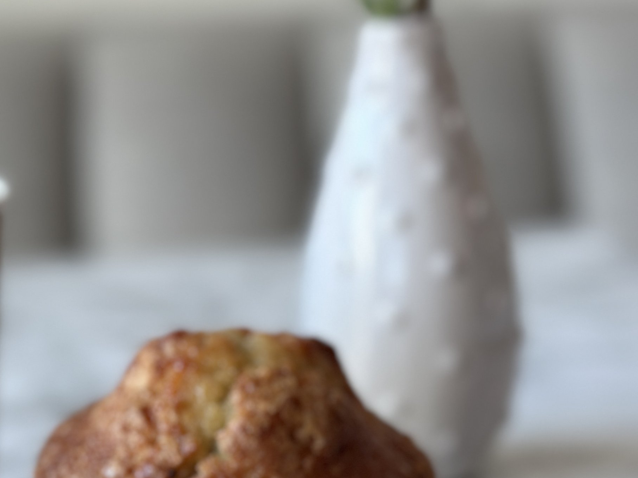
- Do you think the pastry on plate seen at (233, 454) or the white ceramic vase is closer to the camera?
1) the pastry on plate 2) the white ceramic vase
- 1
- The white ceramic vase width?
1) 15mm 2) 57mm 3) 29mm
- 2
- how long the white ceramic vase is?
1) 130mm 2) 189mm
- 1
